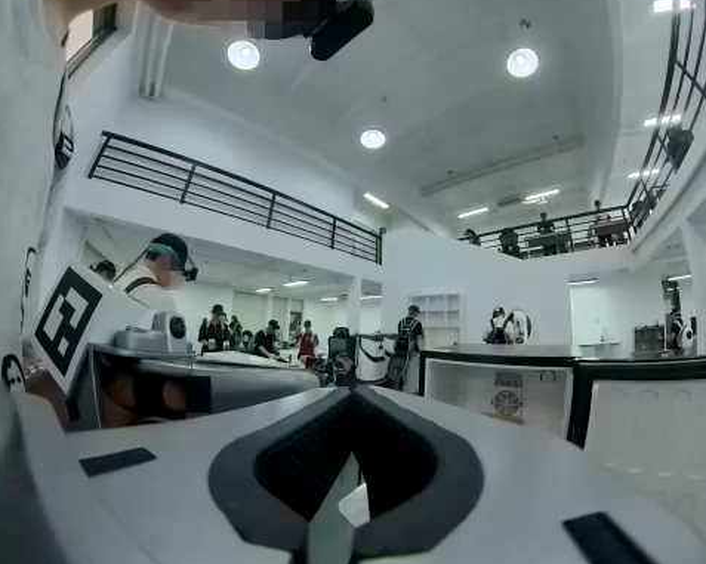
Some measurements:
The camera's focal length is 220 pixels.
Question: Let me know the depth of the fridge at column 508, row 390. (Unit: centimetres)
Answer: Depth: 59.5 centimetres.

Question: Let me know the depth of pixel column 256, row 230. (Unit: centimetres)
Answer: Depth: 381.9 centimetres.

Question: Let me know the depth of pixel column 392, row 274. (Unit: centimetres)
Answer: Depth: 539.5 centimetres.

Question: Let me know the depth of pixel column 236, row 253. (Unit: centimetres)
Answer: Depth: 377.1 centimetres.

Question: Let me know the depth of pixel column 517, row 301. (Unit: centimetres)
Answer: Depth: 337.9 centimetres.

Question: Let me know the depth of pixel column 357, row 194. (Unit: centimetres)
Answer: Depth: 572.4 centimetres.

